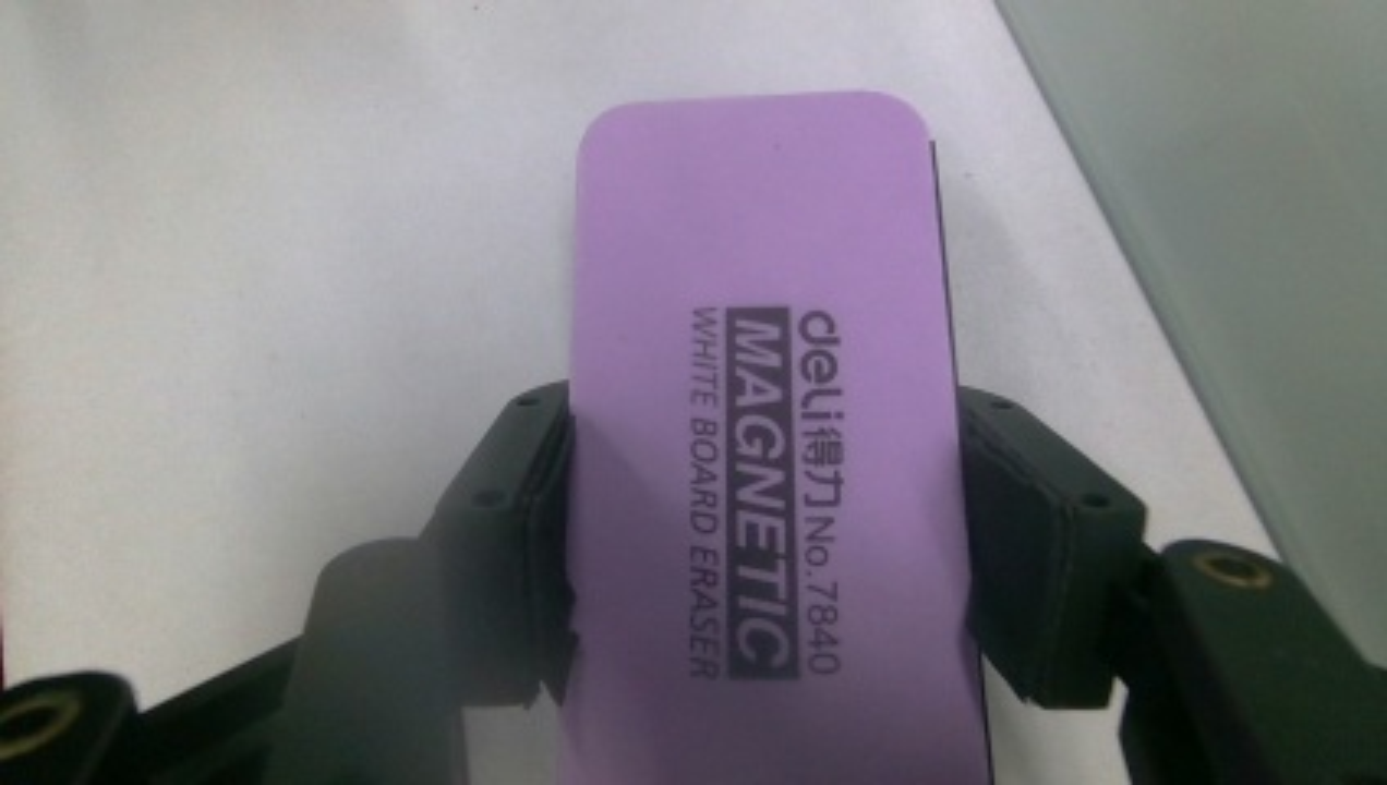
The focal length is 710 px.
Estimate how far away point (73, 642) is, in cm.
11.9
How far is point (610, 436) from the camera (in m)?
0.080
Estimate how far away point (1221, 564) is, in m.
0.063
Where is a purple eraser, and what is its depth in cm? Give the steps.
Position in the image: (776, 662)
Endpoints: (577, 439), (956, 439)
Size in the image = 956 - 577 = 379 px
True size: about 4.2 cm
Depth = focal length * true size / size in the image = 710 * 4.2 / 379 = 7.9 cm
